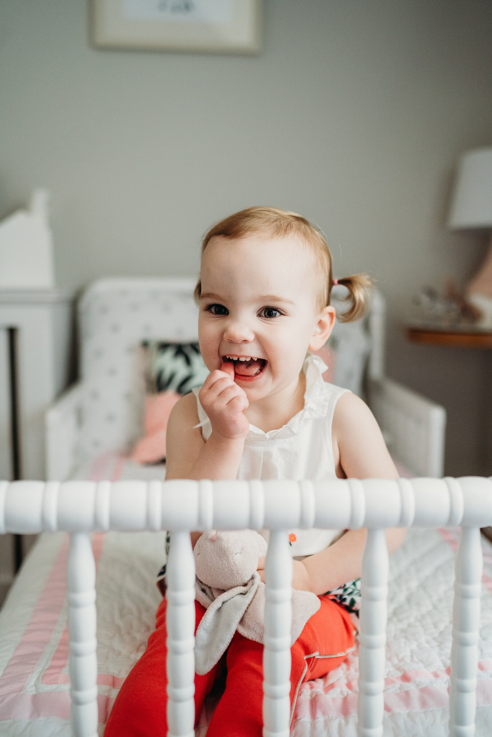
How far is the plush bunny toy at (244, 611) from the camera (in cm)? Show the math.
Opposite edges: (206, 531), (206, 673)
Physical span: about 16.4 cm
Span in the image = 673 - 531 = 142 px
Focal length: about 570 px
Distance from the camera = focal length * physical span / span in the image = 570 * 16.4 / 142 = 65.8 cm
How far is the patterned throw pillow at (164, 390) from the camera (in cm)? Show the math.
Opposite edges: (177, 342), (163, 461)
Physical span: about 33.4 cm
Span in the image = sqrt((177 - 163)^2 + (461 - 342)^2) = 120 px
Distance from the camera = focal length * physical span / span in the image = 570 * 33.4 / 120 = 158.7 cm
